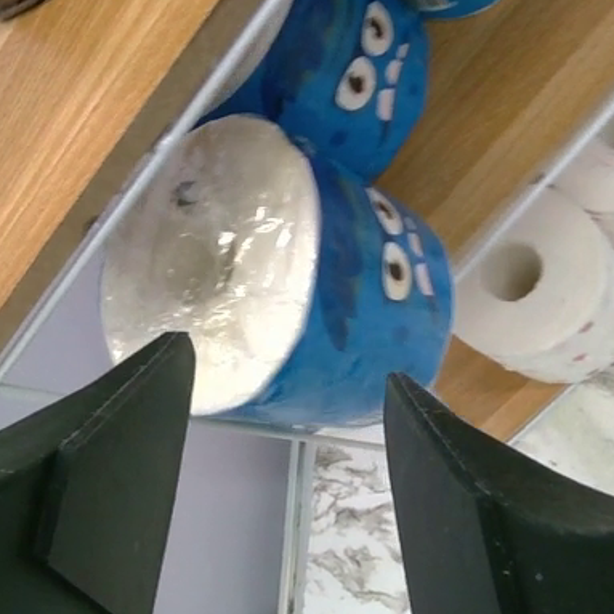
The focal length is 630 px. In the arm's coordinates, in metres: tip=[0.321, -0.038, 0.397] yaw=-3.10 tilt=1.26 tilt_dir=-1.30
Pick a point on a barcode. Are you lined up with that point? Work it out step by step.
Barcode: pixel (428, 2)
Spot straight below the gripper: (608, 466)
Offset right in the image ≈ 0.004 m
Offset up in the image ≈ 0.197 m
Image right, in the arm's axes = (cos(yaw), sin(yaw)) = (cos(-3.10), sin(-3.10)) = (-0.999, -0.042)
Image up, in the arm's axes = (-sin(yaw), cos(yaw)) = (0.042, -0.999)
Move = offset right × image right + offset up × image up = 0.004 × (-0.999, -0.042) + 0.197 × (0.042, -0.999) = (0.004, -0.197) m
Target = tip + move = (0.321, -0.038) + (0.004, -0.197) = (0.325, -0.235) m
Distance to move = √(0.004² + (-0.197)²) = 0.197 m
Lined up (within 0.02 m)? 0.197 ≥ 0.02, so no
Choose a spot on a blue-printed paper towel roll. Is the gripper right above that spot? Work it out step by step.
Blue-printed paper towel roll: pixel (307, 287)
Spot straight below the gripper: (608, 466)
Offset right in the image ≈ -0.012 m
Offset up in the image ≈ 0.036 m
Image right, in the arm's axes = (cos(yaw), sin(yaw)) = (cos(-3.10), sin(-3.10)) = (-0.999, -0.042)
Image up, in the arm's axes = (-sin(yaw), cos(yaw)) = (0.042, -0.999)
Move = offset right × image right + offset up × image up = -0.012 × (-0.999, -0.042) + 0.036 × (0.042, -0.999) = (0.013, -0.035) m
Target = tip + move = (0.321, -0.038) + (0.013, -0.035) = (0.334, -0.073) m
Distance to move = √(0.013² + (-0.035)²) = 0.037 m
Lined up (within 0.02 m)? 0.037 ≥ 0.02, so no
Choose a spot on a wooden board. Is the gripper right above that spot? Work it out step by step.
Wooden board: pixel (496, 399)
Spot straight below the gripper: (608, 466)
Offset right in the image ≈ -0.072 m
Offset up in the image ≈ 0.053 m
Image right, in the arm's axes = (cos(yaw), sin(yaw)) = (cos(-3.10), sin(-3.10)) = (-0.999, -0.042)
Image up, in the arm's axes = (-sin(yaw), cos(yaw)) = (0.042, -0.999)
Move = offset right × image right + offset up × image up = -0.072 × (-0.999, -0.042) + 0.053 × (0.042, -0.999) = (0.074, -0.050) m
Target = tip + move = (0.321, -0.038) + (0.074, -0.050) = (0.395, -0.088) m
Distance to move = √(0.074² + (-0.050)²) = 0.089 m
Lined up (within 0.02 m)? 0.089 ≥ 0.02, so no
